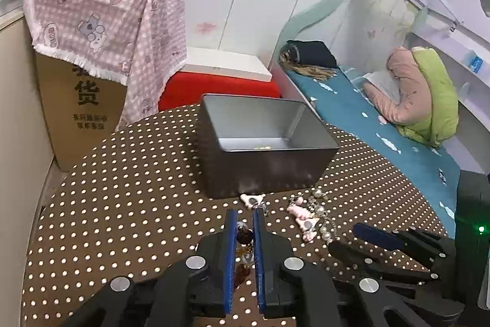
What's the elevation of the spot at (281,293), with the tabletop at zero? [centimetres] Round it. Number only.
13
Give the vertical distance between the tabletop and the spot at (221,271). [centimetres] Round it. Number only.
12
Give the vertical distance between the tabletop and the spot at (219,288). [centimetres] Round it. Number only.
12
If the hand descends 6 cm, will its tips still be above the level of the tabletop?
Yes.
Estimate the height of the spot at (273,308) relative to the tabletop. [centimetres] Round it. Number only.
13
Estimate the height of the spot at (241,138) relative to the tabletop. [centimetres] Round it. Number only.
0
